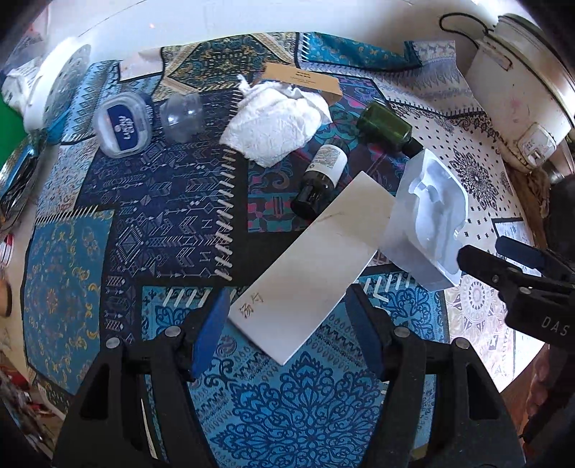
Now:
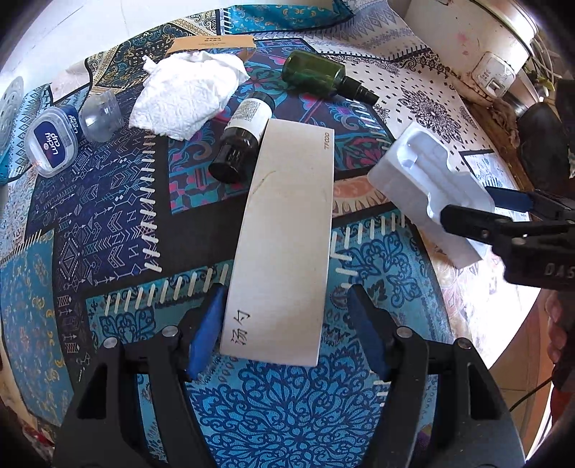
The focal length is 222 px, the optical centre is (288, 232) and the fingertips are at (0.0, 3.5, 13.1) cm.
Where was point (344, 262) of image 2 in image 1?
[382, 302]
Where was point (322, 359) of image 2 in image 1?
[348, 375]
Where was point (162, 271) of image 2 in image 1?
[232, 280]
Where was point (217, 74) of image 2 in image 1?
[306, 113]
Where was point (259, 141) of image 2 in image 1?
[335, 187]
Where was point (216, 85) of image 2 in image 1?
[305, 125]
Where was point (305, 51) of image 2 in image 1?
[376, 98]
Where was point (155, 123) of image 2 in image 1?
[246, 147]
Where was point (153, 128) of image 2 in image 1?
[244, 152]
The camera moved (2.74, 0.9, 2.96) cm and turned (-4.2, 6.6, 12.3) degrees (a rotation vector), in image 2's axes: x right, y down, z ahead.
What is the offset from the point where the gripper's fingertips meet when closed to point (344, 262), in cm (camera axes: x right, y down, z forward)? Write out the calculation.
Same point in image 1: (382, 302)
Lens distortion: too large to triangulate
Depth by eye ≈ 13.2 cm
Right of the camera ≈ 3.5 cm
Down from the camera ≈ 1.9 cm
Offset = (right, down, depth) − fingertips = (3.5, 1.9, 13.2) − (0.0, 3.5, 13.1) = (3.5, -1.6, 0.1) cm
Would closing now pinch that exact spot? maybe
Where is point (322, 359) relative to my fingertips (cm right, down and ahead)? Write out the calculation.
Same point in image 1: (348, 375)
Lens distortion: too large to triangulate
Depth by eye ≈ 11.1 cm
Right of the camera ≈ 2.0 cm
Down from the camera ≈ 7.3 cm
Offset = (right, down, depth) − fingertips = (2.0, 7.3, 11.1) − (0.0, 3.5, 13.1) = (2.0, 3.8, -2.0) cm
Would closing now pinch that exact spot? no
